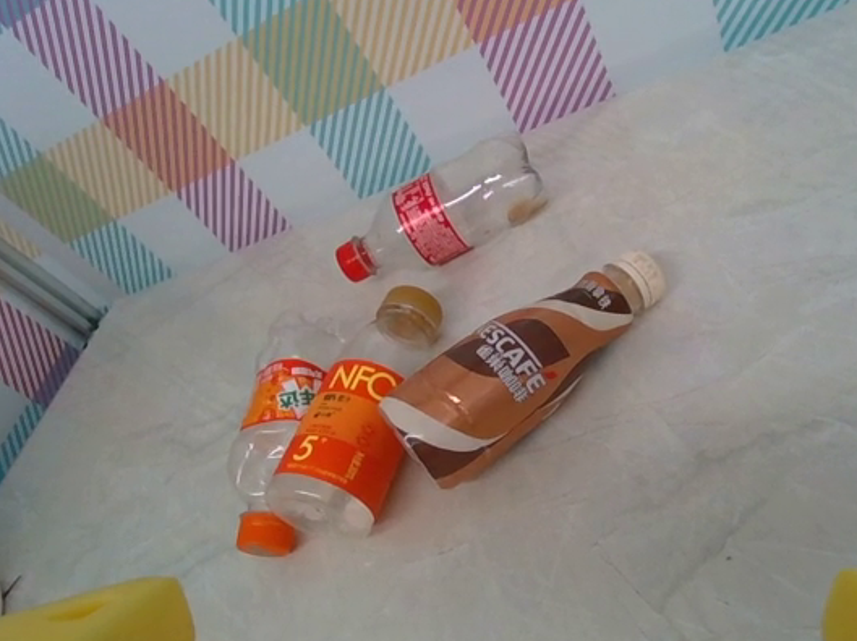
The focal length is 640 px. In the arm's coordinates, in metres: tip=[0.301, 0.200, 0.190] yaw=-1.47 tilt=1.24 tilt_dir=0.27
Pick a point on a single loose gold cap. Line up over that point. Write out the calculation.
Single loose gold cap: pixel (409, 311)
Going straight down, the gripper lands: below the image
Offset right in the image ≈ -0.131 m
Offset up in the image ≈ 0.258 m
Image right, in the arm's axes = (cos(yaw), sin(yaw)) = (cos(-1.47), sin(-1.47)) = (0.101, -0.995)
Image up, in the arm's axes = (-sin(yaw), cos(yaw)) = (0.995, 0.101)
Move = offset right * image right + offset up * image up = -0.131 * (0.101, -0.995) + 0.258 * (0.995, 0.101) = (0.243, 0.156) m
Target = tip + move = (0.301, 0.200) + (0.243, 0.156) = (0.544, 0.356) m
Distance to move = sqrt(0.243^2 + 0.156^2) = 0.289 m
Already lined up (within 0.02 m)? 0.289 >= 0.02, so no
